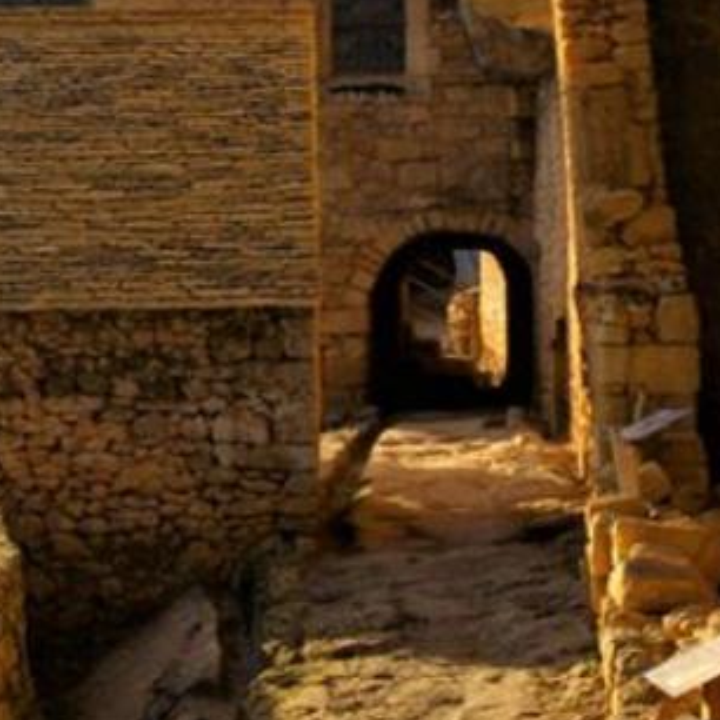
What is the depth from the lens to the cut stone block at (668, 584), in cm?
851.6
